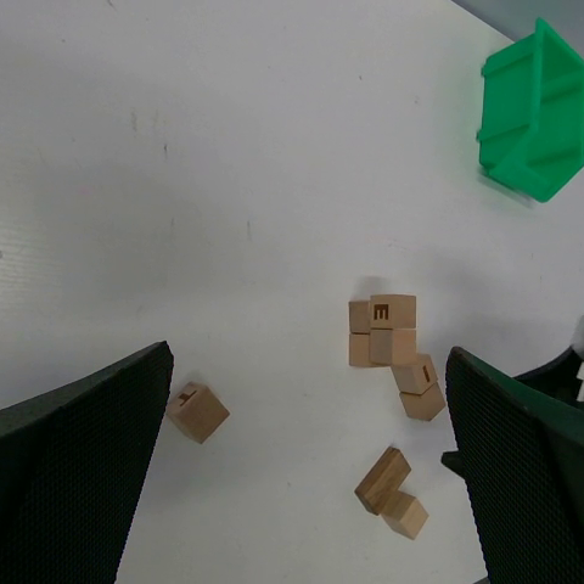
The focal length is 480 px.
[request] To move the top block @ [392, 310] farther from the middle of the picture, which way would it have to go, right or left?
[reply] right
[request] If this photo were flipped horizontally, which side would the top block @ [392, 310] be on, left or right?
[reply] left
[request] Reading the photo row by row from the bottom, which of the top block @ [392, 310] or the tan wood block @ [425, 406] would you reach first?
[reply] the tan wood block
